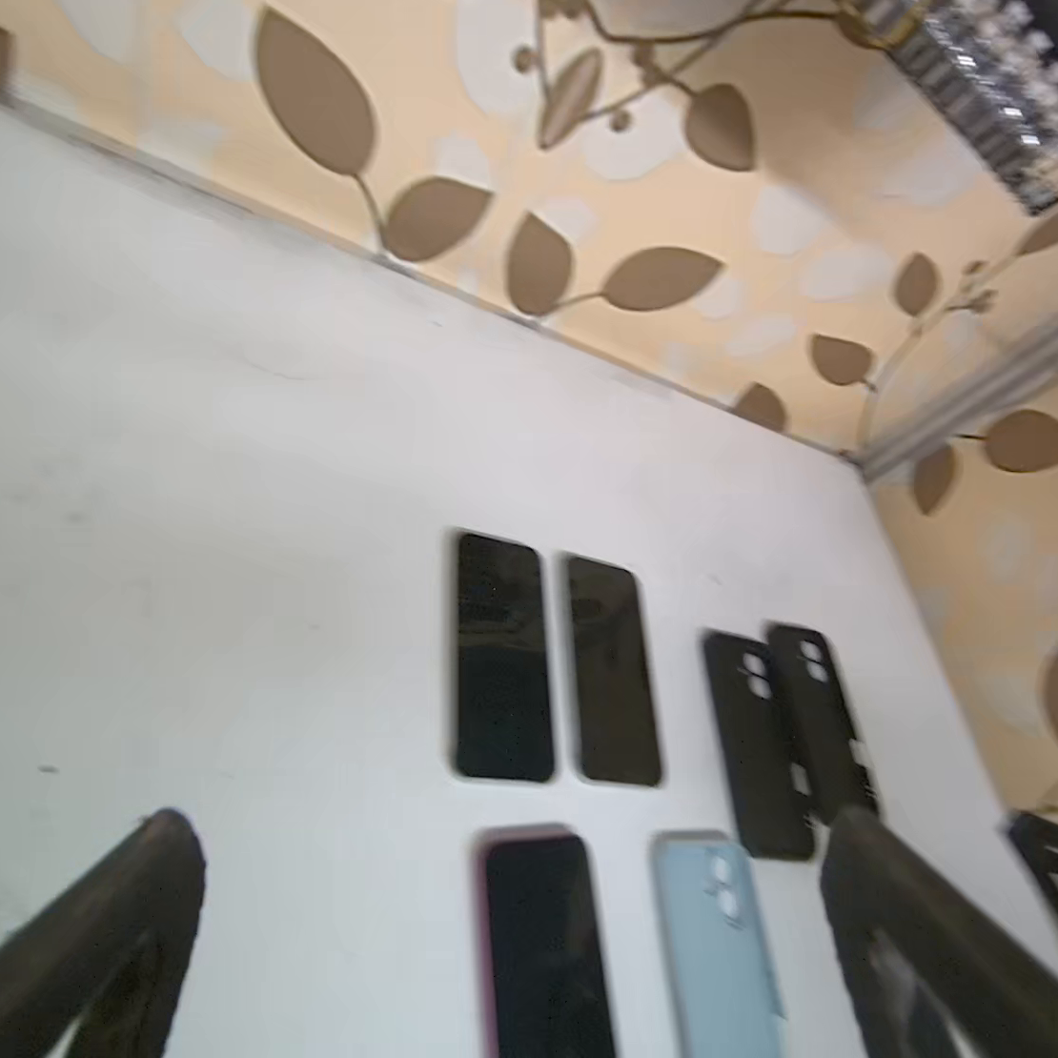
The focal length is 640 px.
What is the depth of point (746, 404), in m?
0.770
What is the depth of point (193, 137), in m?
0.488
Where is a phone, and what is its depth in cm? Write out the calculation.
Pixel: (616, 714)
Endpoints: (608, 564), (621, 783)
Apparent size = √((621 - 608)² + (783 - 564)²) = 219 px
Physical size ≈ 14.3 cm
Distance = focal length · physical size / apparent size = 640 · 14.3 / 219 = 41.8 cm
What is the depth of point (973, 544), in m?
0.749
